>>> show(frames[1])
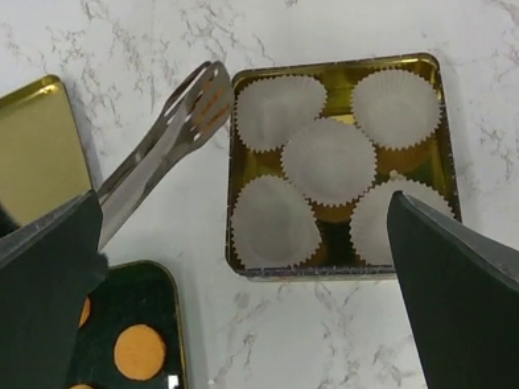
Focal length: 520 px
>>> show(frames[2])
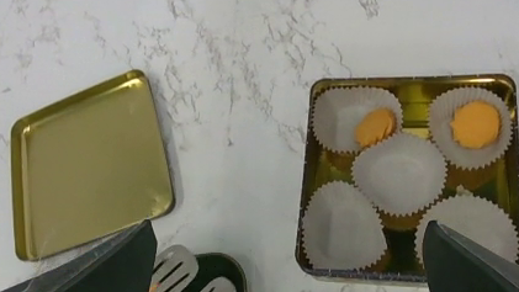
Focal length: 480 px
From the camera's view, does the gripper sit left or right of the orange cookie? Left
